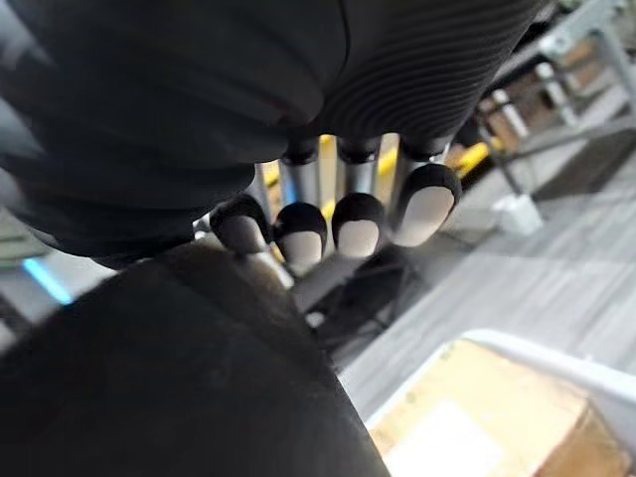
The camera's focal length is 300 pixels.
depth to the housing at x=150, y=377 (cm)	5
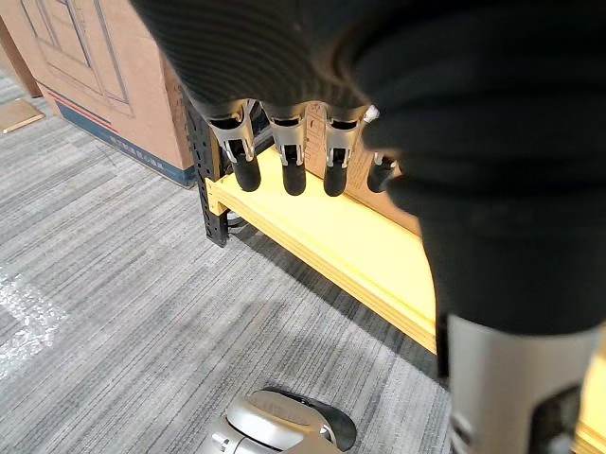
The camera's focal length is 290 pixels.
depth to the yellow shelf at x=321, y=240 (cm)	48
